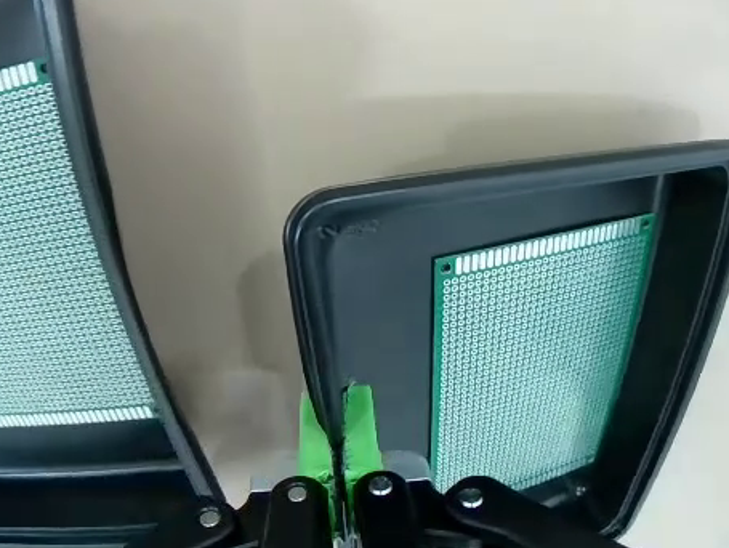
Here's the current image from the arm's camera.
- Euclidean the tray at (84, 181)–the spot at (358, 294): 72 mm.
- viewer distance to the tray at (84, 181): 109 mm.
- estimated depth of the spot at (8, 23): 111 mm.
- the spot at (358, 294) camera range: 147 mm.
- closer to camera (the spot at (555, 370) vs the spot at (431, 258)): The spot at (431, 258).
